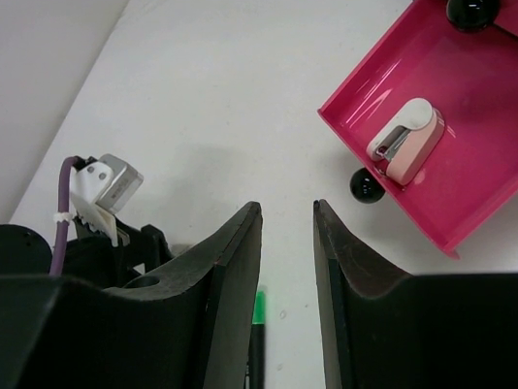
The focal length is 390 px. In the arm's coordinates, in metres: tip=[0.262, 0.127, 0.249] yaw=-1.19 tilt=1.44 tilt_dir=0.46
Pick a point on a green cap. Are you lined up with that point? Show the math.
Green cap: at (263, 311)
Spot straight below the gripper: (424, 304)
Offset right in the picture ≈ -0.159 m
Offset up in the picture ≈ 0.007 m
Picture right, in the arm's axes = (cos(yaw), sin(yaw)) = (cos(-1.19), sin(-1.19)) = (0.372, -0.928)
Picture up, in the arm's axes = (-sin(yaw), cos(yaw)) = (0.928, 0.372)
Move = offset right · picture right + offset up · picture up = -0.159 · (0.372, -0.928) + 0.007 · (0.928, 0.372) = (-0.053, 0.150) m
New position = tip + move = (0.262, 0.127) + (-0.053, 0.150) = (0.209, 0.277) m
Length of the move = √((-0.053)² + 0.150²) = 0.159 m
Lined up (within 0.02 m)? 0.159 ≥ 0.02, so no
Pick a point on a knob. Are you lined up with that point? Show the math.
Knob: at (471, 10)
Spot straight below the gripper: (424, 304)
Offset right in the picture ≈ 0.089 m
Offset up in the picture ≈ 0.128 m
Picture right, in the arm's axes = (cos(yaw), sin(yaw)) = (cos(-1.19), sin(-1.19)) = (0.372, -0.928)
Picture up, in the arm's axes = (-sin(yaw), cos(yaw)) = (0.928, 0.372)
Move = offset right · picture right + offset up · picture up = 0.089 · (0.372, -0.928) + 0.128 · (0.928, 0.372) = (0.152, -0.035) m
New position = tip + move = (0.262, 0.127) + (0.152, -0.035) = (0.414, 0.092) m
Length of the move = √(0.152² + (-0.035)²) = 0.156 m
Lined up (within 0.02 m)? 0.156 ≥ 0.02, so no
